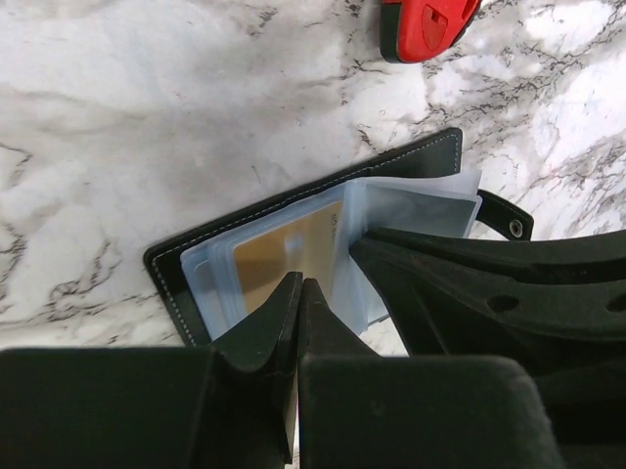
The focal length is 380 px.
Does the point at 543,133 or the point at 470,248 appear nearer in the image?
the point at 470,248

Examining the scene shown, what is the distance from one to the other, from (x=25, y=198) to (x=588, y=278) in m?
0.175

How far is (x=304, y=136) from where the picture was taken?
0.152 meters

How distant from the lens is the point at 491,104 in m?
0.200

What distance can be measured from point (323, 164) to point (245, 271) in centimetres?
5.5

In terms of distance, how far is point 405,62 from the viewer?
0.137 m

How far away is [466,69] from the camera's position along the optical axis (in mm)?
180

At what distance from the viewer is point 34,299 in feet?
0.417

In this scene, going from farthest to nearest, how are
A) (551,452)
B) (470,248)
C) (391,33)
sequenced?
(470,248) → (391,33) → (551,452)

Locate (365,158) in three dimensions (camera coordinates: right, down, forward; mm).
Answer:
(22, -36, 173)

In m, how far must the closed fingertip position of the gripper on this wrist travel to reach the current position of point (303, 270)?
0.019

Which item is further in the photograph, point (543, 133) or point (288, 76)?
point (543, 133)

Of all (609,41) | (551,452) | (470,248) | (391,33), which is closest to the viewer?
(551,452)

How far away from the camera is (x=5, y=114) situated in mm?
102

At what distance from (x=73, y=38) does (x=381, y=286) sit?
0.145 m

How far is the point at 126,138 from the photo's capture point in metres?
0.119

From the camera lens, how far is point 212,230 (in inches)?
5.74

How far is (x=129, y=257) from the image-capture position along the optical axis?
13.8 cm

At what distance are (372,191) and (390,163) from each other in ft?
0.052

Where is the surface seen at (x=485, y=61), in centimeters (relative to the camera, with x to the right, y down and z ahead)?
(8.2, -8.6, 18.3)

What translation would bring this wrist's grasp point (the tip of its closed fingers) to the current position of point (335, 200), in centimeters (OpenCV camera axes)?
(1.5, -3.5, 1.5)

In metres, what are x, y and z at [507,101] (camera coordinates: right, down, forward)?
(0.104, -0.075, 0.205)

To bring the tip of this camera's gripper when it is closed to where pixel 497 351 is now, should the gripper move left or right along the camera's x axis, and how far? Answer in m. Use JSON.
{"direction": "right", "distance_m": 0.068}

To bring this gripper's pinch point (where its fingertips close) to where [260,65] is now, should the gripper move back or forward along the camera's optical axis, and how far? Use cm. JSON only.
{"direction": "back", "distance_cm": 1.9}

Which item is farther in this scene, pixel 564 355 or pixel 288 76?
pixel 288 76

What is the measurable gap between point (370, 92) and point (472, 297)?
9.1cm

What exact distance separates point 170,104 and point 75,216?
4.7 cm
